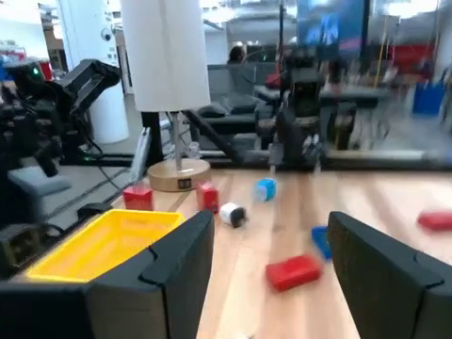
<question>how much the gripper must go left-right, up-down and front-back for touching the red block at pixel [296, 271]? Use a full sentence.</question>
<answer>Getting the fingertips onto the red block at pixel [296, 271] requires moving 5.3 cm right, 18.5 cm down and 20.5 cm forward.</answer>
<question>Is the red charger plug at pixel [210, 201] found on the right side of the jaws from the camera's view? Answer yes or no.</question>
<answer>no</answer>
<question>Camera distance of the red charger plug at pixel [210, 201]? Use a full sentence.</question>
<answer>As far as I can tell, the red charger plug at pixel [210, 201] is 53.9 cm from the camera.</answer>
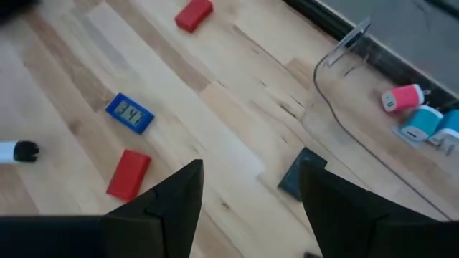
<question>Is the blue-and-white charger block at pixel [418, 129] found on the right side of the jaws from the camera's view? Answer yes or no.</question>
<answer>yes</answer>
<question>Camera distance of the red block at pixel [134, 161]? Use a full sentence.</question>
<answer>As far as I can tell, the red block at pixel [134, 161] is 30.7 cm from the camera.</answer>
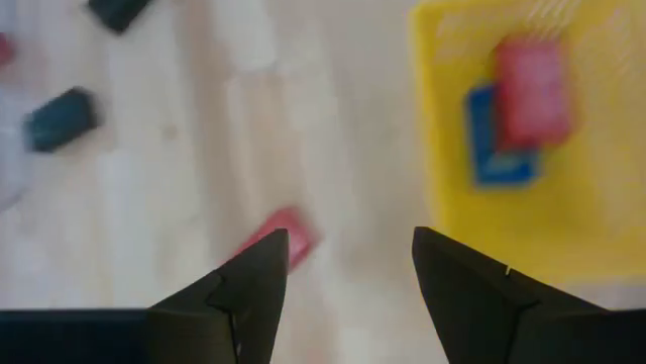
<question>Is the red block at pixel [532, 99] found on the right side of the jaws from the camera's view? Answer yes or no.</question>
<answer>yes</answer>
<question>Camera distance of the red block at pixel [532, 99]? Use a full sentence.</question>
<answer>As far as I can tell, the red block at pixel [532, 99] is 17.8 cm from the camera.</answer>
